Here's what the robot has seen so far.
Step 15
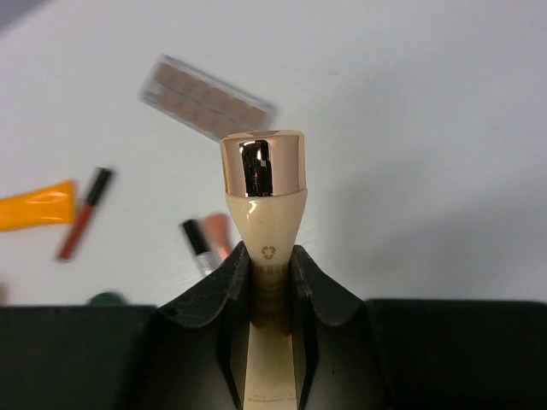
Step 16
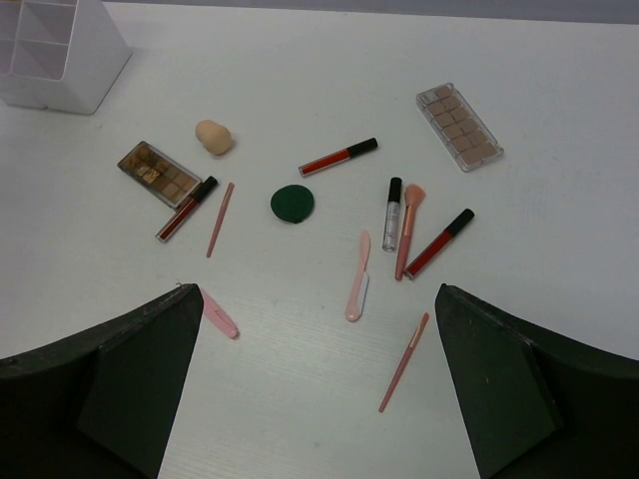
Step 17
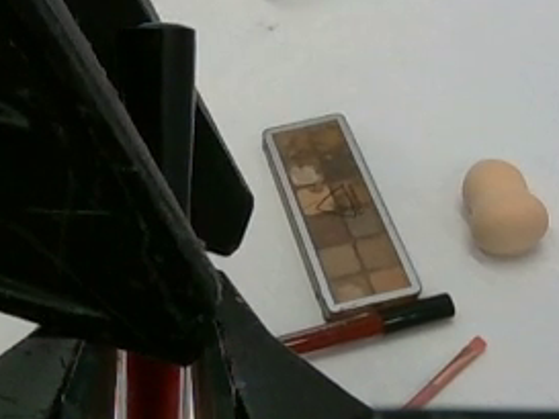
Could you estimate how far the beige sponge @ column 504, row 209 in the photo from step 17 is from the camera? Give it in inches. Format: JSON {"value_in": 17}
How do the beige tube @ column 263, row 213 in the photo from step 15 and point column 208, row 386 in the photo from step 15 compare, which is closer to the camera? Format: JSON {"value": "point column 208, row 386 in the photo from step 15"}
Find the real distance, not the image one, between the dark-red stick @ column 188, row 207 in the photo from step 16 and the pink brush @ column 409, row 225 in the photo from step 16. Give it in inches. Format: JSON {"value_in": 11}
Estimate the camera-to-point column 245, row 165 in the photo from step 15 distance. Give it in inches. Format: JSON {"value_in": 5}
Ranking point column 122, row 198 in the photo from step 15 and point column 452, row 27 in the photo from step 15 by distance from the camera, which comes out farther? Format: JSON {"value": "point column 122, row 198 in the photo from step 15"}
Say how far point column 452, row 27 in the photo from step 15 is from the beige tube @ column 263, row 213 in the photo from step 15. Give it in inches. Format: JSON {"value_in": 11}
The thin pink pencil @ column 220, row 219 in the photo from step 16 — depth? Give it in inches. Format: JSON {"value_in": 19}
